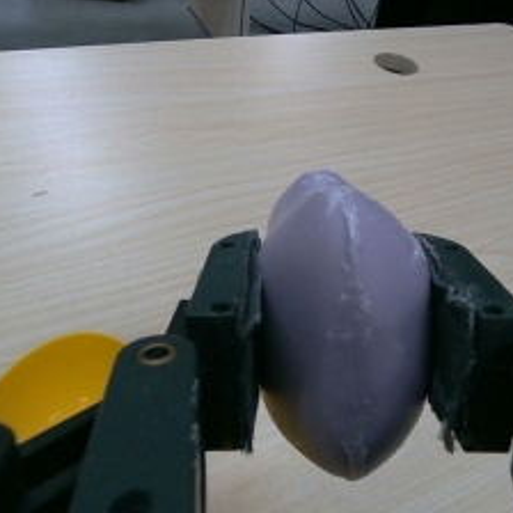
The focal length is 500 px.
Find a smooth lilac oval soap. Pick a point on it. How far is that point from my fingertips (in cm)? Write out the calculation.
Where the fingertips would meet: pixel (338, 271), depth ≈ 11.4 cm
Smooth lilac oval soap: pixel (344, 342), depth ≈ 7.6 cm
Ahead = object depth - fingertip depth = 7.6 - 11.4 = -3.8 cm
Right of the fingertips ≈ -0.2 cm
Down from the fingertips ≈ 0.8 cm
Distance = sqrt(ahead^2 + right^2 + down^2) = sqrt((-3.8)^2 + (-0.2)^2 + 0.8^2) = 3.9 cm
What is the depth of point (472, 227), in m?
0.358
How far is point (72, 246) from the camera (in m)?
0.295
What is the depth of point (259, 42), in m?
0.532
